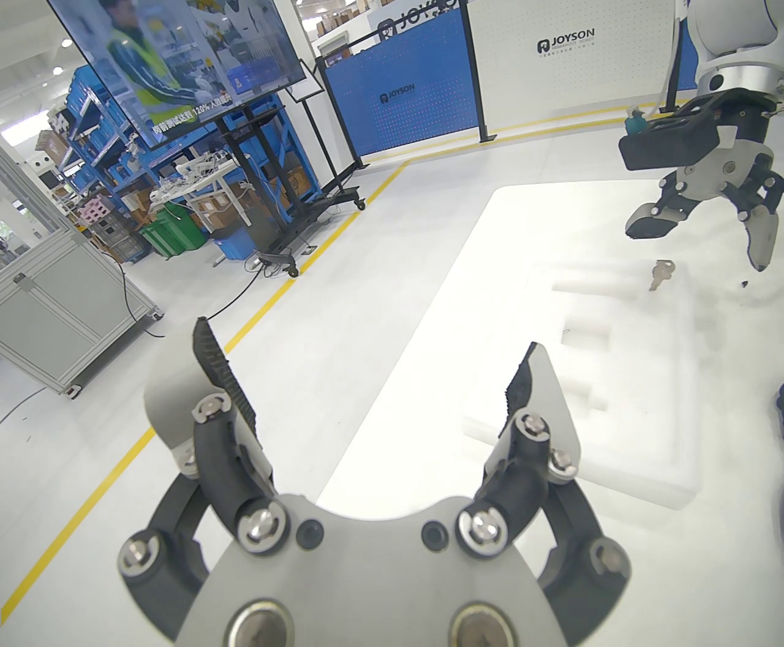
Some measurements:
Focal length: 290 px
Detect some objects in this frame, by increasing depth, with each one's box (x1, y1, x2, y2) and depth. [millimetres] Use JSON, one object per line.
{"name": "white foam tray", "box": [461, 260, 701, 509], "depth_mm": 308}
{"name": "silver key", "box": [649, 260, 676, 291], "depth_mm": 335}
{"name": "large flat screen tv", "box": [48, 0, 304, 148], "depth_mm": 1456}
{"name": "white partition panel", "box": [469, 0, 674, 132], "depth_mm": 2142}
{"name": "blue partition panel", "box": [326, 9, 478, 155], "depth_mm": 2660}
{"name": "blue plastic bin", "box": [215, 227, 255, 260], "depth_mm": 2752}
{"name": "cardboard box", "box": [195, 194, 239, 229], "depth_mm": 2810}
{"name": "cardboard box", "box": [270, 165, 312, 209], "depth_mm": 2973}
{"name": "blue storage rack", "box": [59, 66, 321, 222], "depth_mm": 3270}
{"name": "green plastic bin", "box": [155, 202, 207, 250], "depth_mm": 3527}
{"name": "green plastic bin", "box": [139, 221, 186, 257], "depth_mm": 3740}
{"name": "cardboard box", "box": [122, 187, 157, 225], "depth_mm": 4072}

